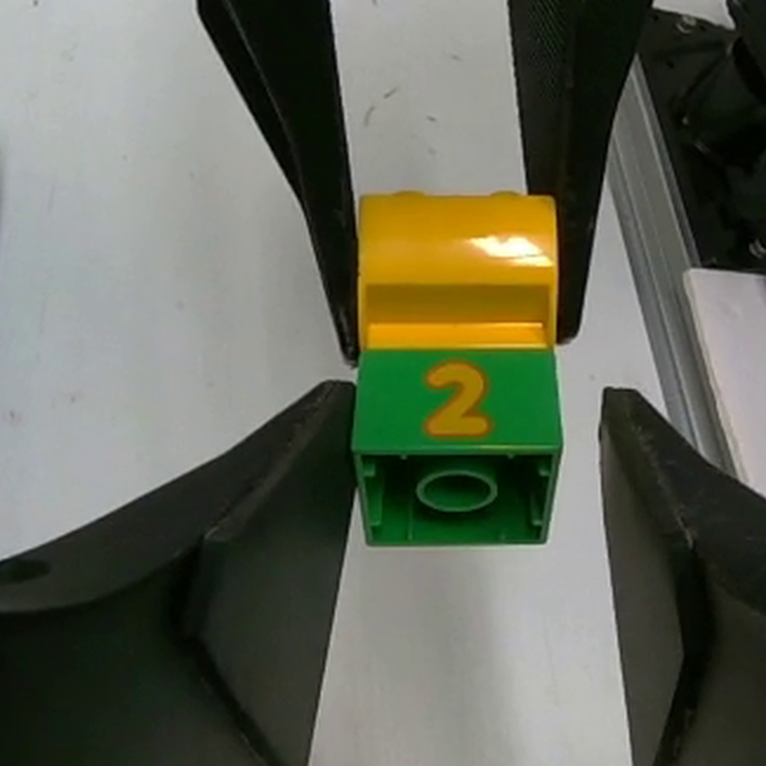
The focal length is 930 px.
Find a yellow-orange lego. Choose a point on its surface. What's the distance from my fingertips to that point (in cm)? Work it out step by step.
Where the fingertips would meet: pixel (477, 407), depth: about 14.9 cm
Yellow-orange lego: pixel (458, 269), depth: about 14.7 cm
Forward = object depth - fingertip depth = 14.7 - 14.9 = -0.2 cm
Right of the fingertips: about -0.3 cm
Down from the fingertips: about -2.2 cm
Straight-line distance = sqrt(forward^2 + right^2 + down^2) = sqrt((-0.2)^2 + (-0.3)^2 + (-2.2)^2) = 2.2 cm
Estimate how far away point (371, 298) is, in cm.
14.7
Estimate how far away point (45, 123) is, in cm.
40.1
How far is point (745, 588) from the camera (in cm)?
6.9
